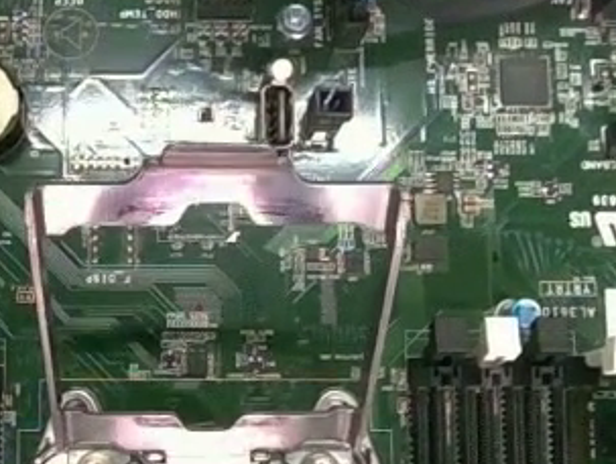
distance the thin silver cpu cover at (216, 192) to the spot at pixel (610, 11) = 98 millimetres
distance the spot at pixel (515, 176) to the spot at pixel (572, 45) = 34 millimetres
distance the spot at pixel (143, 416) to the spot at pixel (159, 98) = 70 millimetres
distance the spot at pixel (340, 432) to the spot at pixel (188, 141) = 72 millimetres
the spot at pixel (572, 45) z-depth = 201 millimetres
depth of the thin silver cpu cover at (216, 192) = 177 millimetres
measured depth of the spot at pixel (188, 141) = 181 millimetres
the spot at pixel (159, 98) z-depth = 182 millimetres
